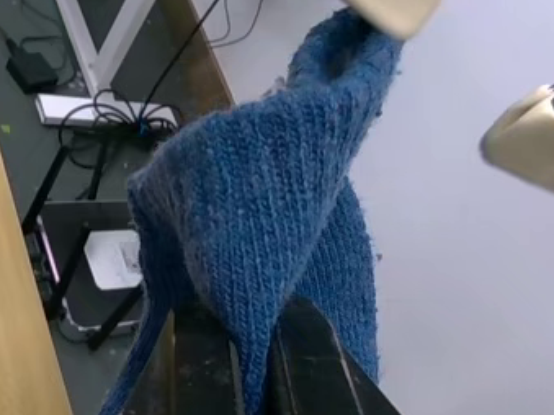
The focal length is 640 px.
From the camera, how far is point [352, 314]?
approx. 4.2 inches
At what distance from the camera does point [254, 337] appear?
approx. 2.9 inches
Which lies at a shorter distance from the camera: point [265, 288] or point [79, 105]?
point [265, 288]
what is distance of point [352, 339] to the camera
approx. 4.2 inches
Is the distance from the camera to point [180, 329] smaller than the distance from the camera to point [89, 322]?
yes
